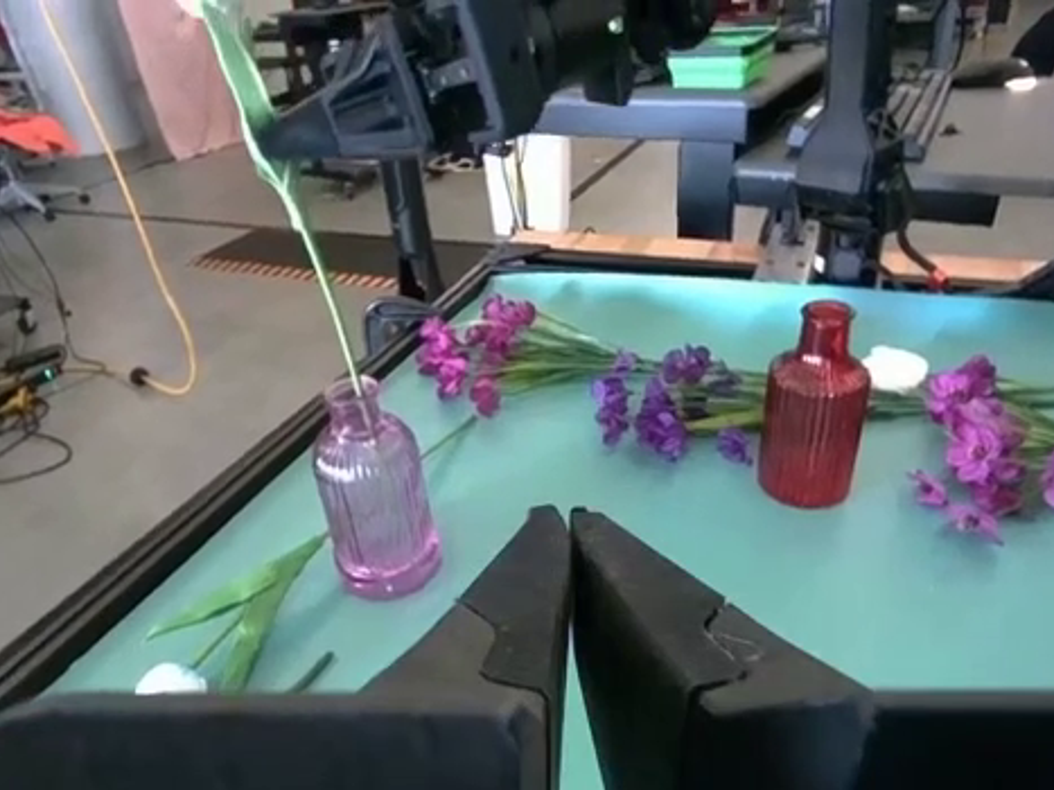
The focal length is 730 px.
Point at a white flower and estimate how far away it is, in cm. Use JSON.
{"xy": [894, 364], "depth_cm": 55.0}
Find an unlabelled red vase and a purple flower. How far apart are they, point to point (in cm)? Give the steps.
Unlabelled red vase: pixel (820, 384), depth ≈ 42.6 cm
Purple flower: pixel (734, 443), depth ≈ 50.9 cm
Offset across the image ≈ 4.5 cm
Depth offset = 50.9 − 42.6 = 8.3 cm
Straight-line distance = √(offset across the image² + depth offset²) = √(4.5² + 8.3²) = 9.4 cm
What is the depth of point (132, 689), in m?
0.390
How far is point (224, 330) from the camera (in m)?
2.854
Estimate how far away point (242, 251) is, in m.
3.581
